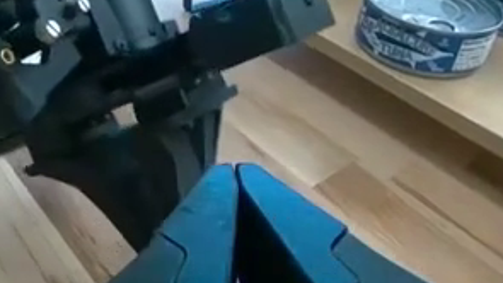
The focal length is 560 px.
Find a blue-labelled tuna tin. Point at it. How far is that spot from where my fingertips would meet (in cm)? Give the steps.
Where the fingertips would meet: at (243, 186), depth ~ 10.9 cm
Blue-labelled tuna tin: at (428, 23), depth ~ 32.9 cm
Forward = object depth - fingertip depth = 32.9 - 10.9 = 22.0 cm
Right of the fingertips ~ 13.2 cm
Down from the fingertips ~ -5.9 cm
Total distance = sqrt(forward**2 + right**2 + down**2) = sqrt(22.0**2 + 13.2**2 + (-5.9)**2) = 26.3 cm
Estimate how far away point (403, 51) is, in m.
0.33
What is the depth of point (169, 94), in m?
0.20
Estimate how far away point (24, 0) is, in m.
0.19
